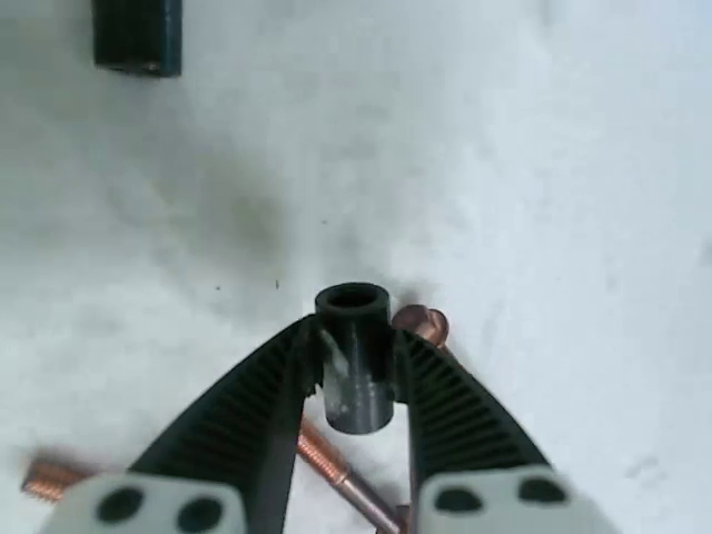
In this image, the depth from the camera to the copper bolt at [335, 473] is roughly 158 mm.
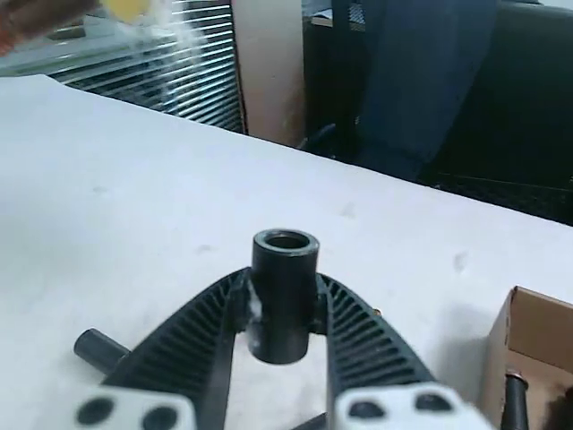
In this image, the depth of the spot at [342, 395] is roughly 79 mm.
